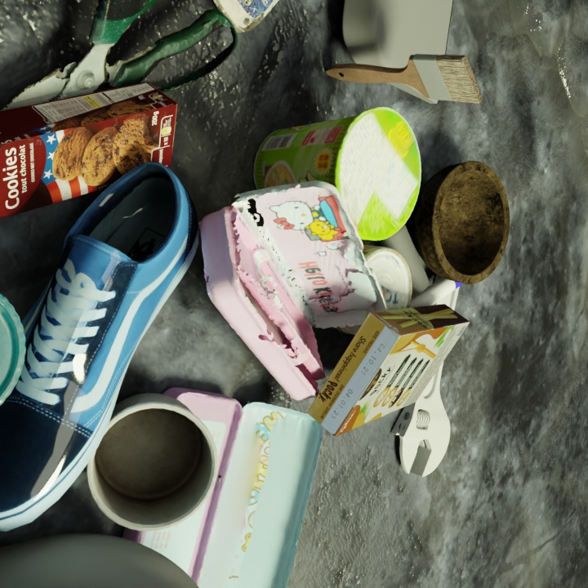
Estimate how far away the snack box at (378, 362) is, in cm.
67.6
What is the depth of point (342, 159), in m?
0.54
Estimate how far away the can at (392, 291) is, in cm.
69.5
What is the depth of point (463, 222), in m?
0.73
